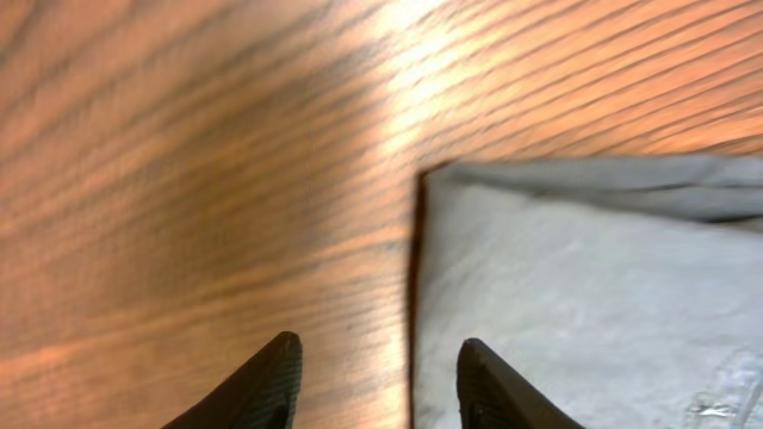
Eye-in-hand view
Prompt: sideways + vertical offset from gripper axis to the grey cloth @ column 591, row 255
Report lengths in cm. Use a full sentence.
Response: To line the gripper up with the grey cloth @ column 591, row 255 in its own frame, it should move 10.1 centimeters right and 2.7 centimeters down.

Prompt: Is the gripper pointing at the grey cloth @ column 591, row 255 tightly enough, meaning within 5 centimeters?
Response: No

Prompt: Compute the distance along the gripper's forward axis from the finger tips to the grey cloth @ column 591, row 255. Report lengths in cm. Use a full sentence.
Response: The remaining forward travel before the fingers are even with the grey cloth @ column 591, row 255 is 8.8 centimeters.

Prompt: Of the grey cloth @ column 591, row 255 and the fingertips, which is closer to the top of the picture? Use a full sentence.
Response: The grey cloth @ column 591, row 255 is closer to the top edge than the fingertips.

